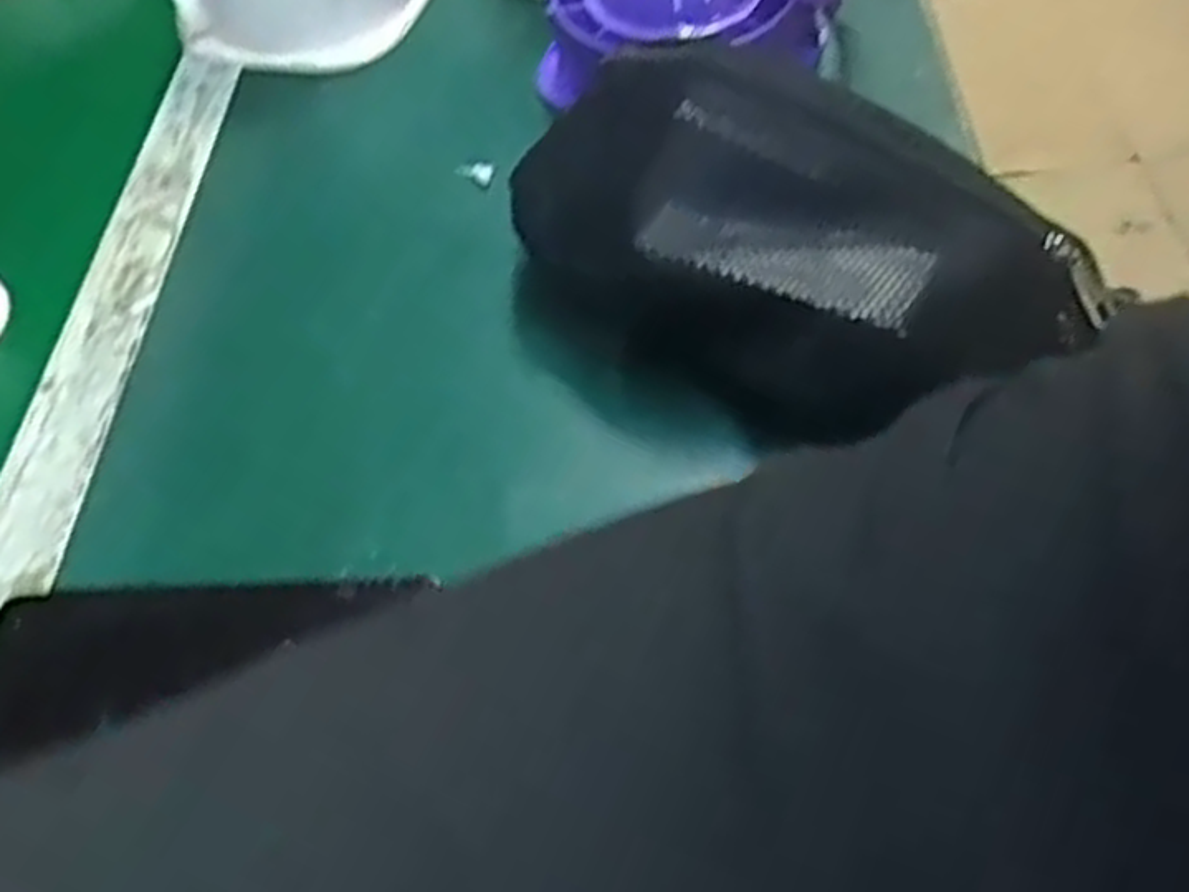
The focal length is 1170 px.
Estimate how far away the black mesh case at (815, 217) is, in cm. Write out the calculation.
Opposite edges: (601, 63), (1071, 355)
Physical span: about 22.7 cm
Span in pixels = sqrt((1071 - 601)^2 + (355 - 63)^2) = 553 px
Depth = focal length * physical span / span in pixels = 1170 * 22.7 / 553 = 48.0 cm
